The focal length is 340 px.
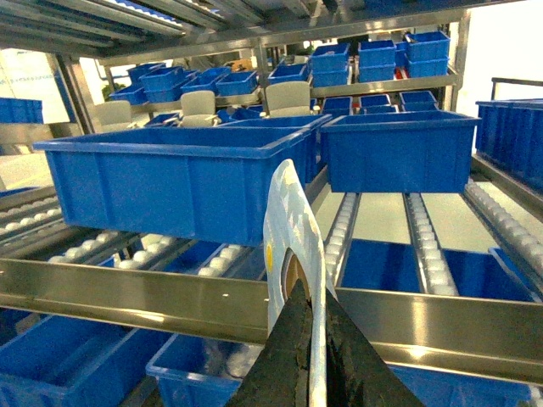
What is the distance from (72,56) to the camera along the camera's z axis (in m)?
1.171

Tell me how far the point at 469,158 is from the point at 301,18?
657mm

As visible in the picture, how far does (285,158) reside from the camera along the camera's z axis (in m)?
0.580

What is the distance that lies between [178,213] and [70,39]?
885 millimetres

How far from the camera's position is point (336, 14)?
101.8 centimetres

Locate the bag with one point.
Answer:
[288,212]

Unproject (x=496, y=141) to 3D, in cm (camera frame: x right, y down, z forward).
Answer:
(62.2, -19.8, 96.4)

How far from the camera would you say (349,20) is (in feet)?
3.528

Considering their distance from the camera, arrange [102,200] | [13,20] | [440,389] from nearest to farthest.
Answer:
1. [102,200]
2. [440,389]
3. [13,20]

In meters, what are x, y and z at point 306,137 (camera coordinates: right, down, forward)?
(0.062, -0.155, 0.725)

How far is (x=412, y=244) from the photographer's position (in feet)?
1.933

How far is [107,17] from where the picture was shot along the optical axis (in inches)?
36.78

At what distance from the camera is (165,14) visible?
39.28 inches

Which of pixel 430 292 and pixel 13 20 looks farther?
pixel 13 20

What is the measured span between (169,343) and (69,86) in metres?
0.954

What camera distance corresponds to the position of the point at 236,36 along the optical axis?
3.949 ft

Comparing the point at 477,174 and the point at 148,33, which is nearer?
the point at 477,174

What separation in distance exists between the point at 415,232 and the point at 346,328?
1.975 ft
